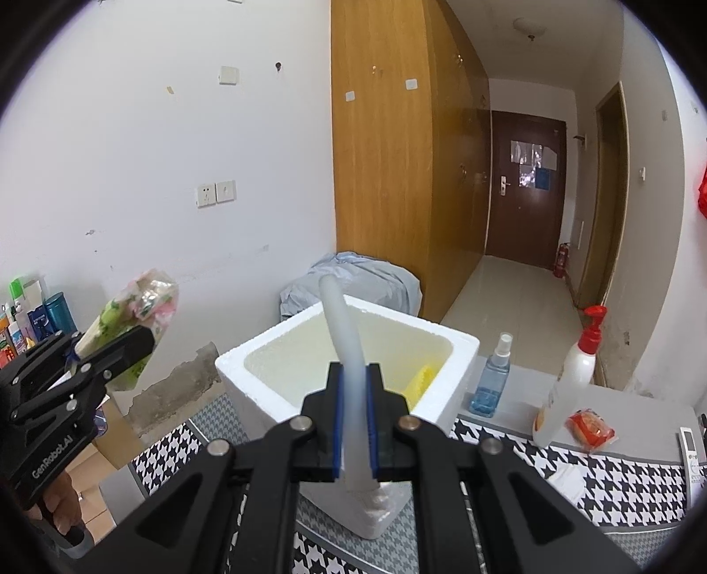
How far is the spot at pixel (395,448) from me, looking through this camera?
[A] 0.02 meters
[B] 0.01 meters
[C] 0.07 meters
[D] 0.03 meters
[C] 0.07 meters
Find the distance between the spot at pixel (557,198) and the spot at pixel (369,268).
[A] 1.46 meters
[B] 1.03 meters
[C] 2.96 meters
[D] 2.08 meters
[C] 2.96 meters
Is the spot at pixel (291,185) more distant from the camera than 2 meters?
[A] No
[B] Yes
[A] No
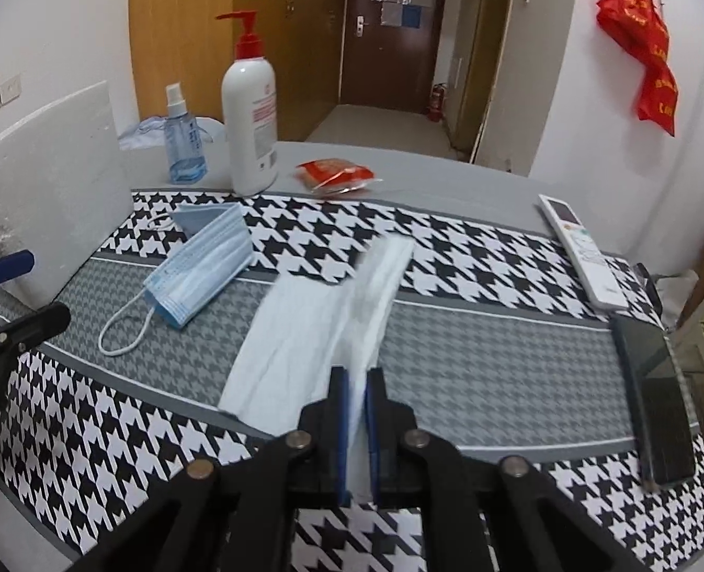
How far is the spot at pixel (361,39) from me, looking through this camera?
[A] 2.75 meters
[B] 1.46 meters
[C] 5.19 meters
[A] 2.75 meters
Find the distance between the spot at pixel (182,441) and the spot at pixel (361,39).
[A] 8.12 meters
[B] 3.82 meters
[B] 3.82 meters
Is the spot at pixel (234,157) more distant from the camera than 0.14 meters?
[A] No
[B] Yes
[B] Yes
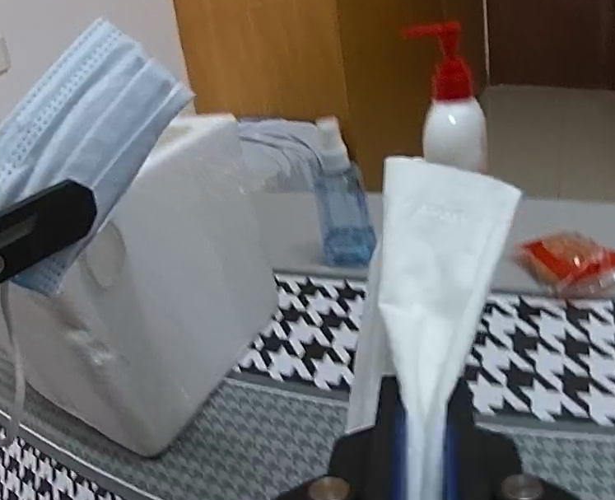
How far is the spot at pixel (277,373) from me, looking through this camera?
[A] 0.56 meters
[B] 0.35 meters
[B] 0.35 meters
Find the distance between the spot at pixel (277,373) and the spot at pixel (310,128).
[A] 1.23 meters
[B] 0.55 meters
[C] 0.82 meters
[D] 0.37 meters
[A] 1.23 meters
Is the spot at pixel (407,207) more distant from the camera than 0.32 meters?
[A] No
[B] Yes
[A] No
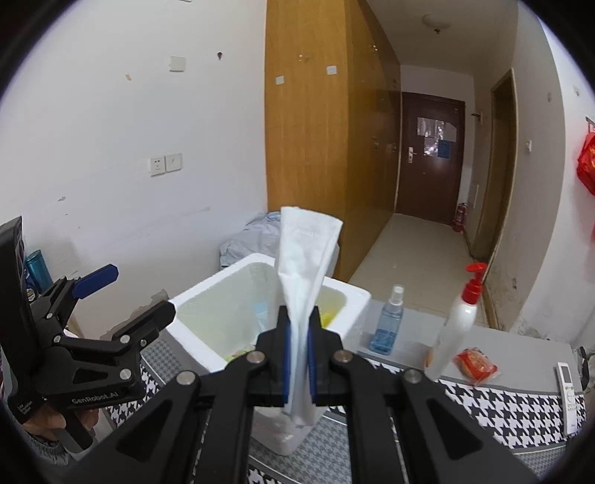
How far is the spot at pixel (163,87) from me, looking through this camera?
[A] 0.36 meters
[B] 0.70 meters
[B] 0.70 meters
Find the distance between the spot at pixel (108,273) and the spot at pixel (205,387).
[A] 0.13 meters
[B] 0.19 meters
[B] 0.19 meters
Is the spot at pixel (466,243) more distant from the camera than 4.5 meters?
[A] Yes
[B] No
[B] No
